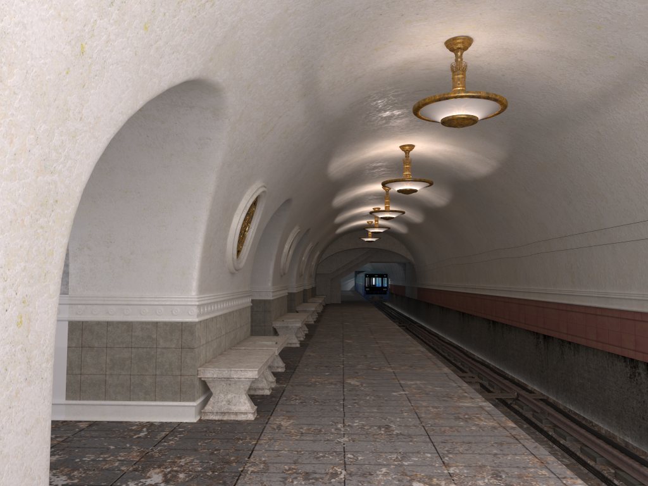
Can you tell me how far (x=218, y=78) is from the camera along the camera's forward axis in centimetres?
412

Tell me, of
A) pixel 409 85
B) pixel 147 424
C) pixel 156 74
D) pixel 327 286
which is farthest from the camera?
pixel 327 286

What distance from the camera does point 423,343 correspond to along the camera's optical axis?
72.7 ft

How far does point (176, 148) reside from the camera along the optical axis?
16.8 ft

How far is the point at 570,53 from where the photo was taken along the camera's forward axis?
19.5 feet

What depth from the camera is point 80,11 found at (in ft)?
7.79

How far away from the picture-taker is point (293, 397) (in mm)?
6662

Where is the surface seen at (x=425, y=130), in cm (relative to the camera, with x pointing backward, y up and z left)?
(-980, 197, -177)

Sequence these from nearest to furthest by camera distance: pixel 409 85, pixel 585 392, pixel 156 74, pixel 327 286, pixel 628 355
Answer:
pixel 156 74, pixel 409 85, pixel 628 355, pixel 585 392, pixel 327 286

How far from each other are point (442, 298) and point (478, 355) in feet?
19.3

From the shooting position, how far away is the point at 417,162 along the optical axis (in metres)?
12.4

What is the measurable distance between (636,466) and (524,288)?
622 cm

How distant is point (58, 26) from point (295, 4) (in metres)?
2.24

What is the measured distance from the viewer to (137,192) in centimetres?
544

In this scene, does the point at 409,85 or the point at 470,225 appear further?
the point at 470,225

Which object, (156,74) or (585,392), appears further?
(585,392)

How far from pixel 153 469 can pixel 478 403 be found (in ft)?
12.3

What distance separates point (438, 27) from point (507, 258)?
29.5 feet

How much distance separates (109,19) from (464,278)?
17.3m

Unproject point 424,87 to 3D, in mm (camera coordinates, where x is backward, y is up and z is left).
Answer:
(-7613, 2108, -1361)

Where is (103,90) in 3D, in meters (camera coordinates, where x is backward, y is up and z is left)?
(-2.82, 0.77, 1.11)

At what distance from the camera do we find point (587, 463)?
760 cm
